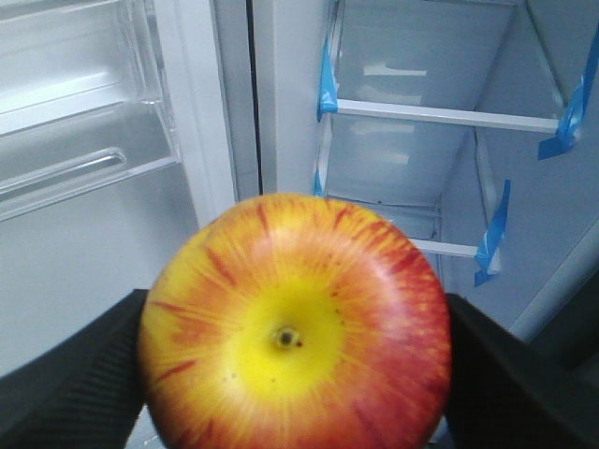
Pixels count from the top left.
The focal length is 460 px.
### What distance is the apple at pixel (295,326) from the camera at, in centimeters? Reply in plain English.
9 centimetres.

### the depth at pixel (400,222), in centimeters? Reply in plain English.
Depth: 110 centimetres.

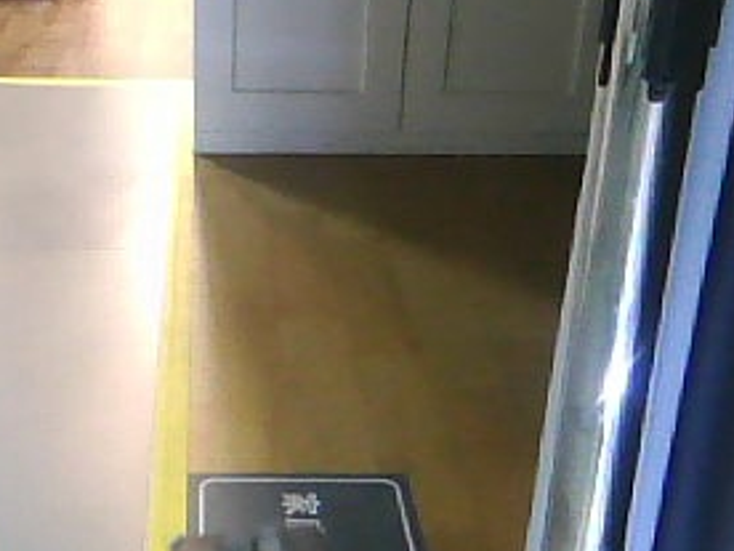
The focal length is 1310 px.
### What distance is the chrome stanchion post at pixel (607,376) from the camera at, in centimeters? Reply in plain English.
97 centimetres.

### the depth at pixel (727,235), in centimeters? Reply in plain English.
Depth: 110 centimetres.

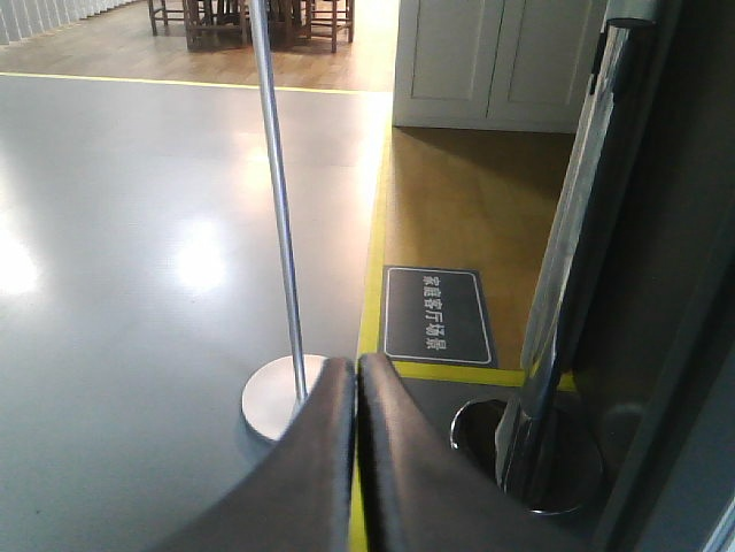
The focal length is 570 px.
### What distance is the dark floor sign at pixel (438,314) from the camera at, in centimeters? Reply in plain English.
157 centimetres.

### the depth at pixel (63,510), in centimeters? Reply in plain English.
Depth: 107 centimetres.

